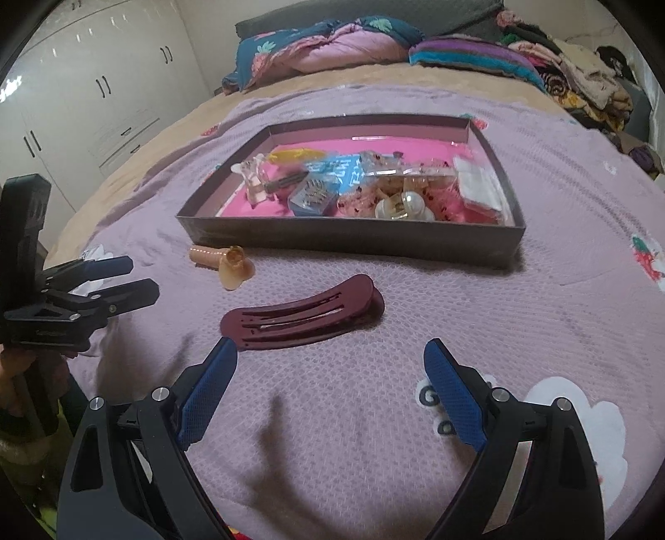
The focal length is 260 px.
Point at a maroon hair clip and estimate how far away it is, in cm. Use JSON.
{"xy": [303, 317], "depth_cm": 16.6}
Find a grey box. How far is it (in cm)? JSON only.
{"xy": [349, 239], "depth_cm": 18.0}
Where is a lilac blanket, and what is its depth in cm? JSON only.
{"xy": [457, 299], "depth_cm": 15.2}
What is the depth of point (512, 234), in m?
0.136
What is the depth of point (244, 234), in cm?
20.9
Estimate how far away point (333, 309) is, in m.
0.161
